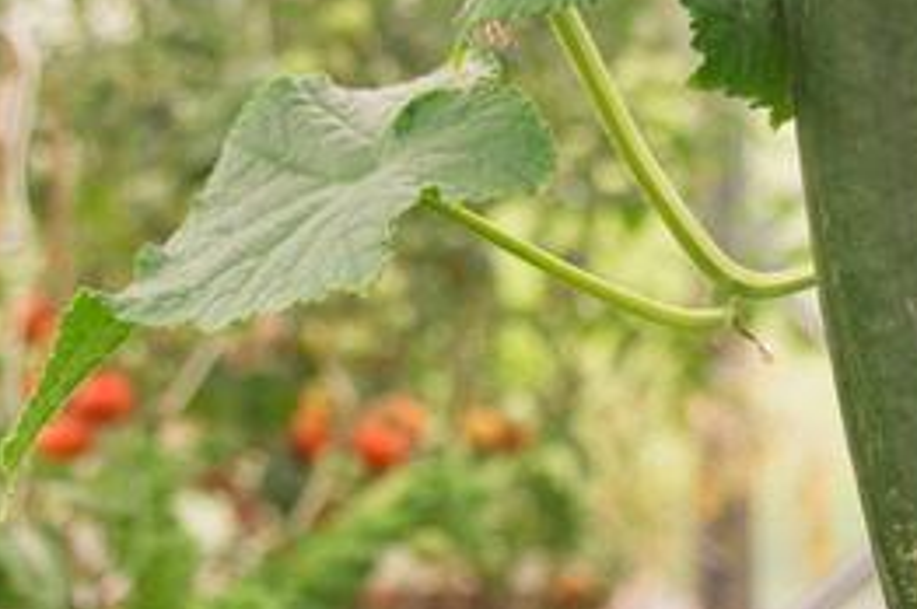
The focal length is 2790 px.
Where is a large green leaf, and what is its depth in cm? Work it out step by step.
Pixel: (302, 211)
Edges: (1, 456), (512, 92)
Size in pixels = sqrt((512 - 1)**2 + (456 - 92)**2) = 627 px
Actual size ~ 15.0 cm
Depth = focal length * actual size / size in pixels = 2790 * 15.0 / 627 = 66.7 cm
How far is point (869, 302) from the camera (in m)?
0.611
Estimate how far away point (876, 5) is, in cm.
61.1
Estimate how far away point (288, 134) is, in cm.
70.5
